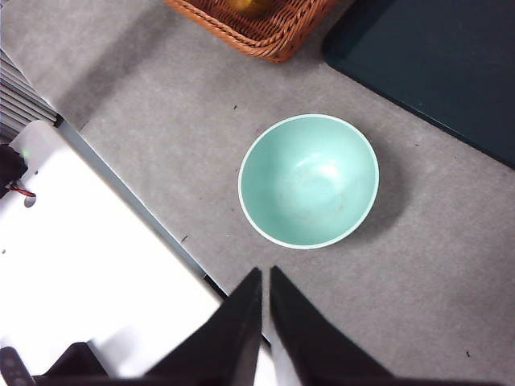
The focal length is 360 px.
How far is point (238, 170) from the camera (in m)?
0.394
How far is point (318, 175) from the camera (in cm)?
36.0
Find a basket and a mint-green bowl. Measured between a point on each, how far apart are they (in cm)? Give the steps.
Basket: at (272, 38), depth ≈ 35.2 cm
Mint-green bowl: at (308, 180), depth ≈ 36.2 cm
Offset across the image ≈ 14.2 cm
Depth offset = 36.2 − 35.2 = 1.0 cm
Distance = √(offset across the image² + depth offset²) = √(14.2² + 1.0²) = 14.2 cm
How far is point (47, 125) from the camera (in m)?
0.503
